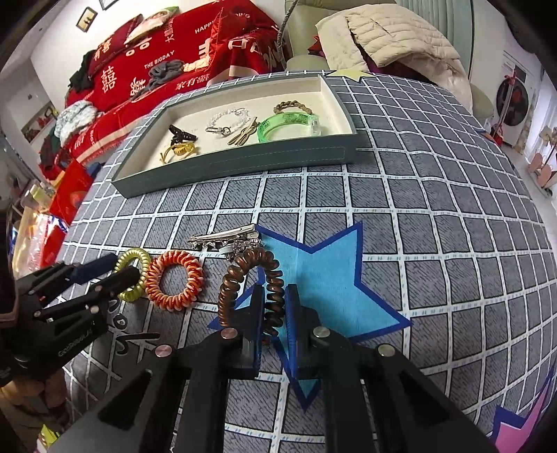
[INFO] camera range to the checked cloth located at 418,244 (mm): 143
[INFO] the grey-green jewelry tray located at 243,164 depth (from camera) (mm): 202
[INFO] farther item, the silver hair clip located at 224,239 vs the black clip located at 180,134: black clip
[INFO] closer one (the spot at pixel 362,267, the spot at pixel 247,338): spot at pixel 247,338
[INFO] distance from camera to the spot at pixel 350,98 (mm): 277
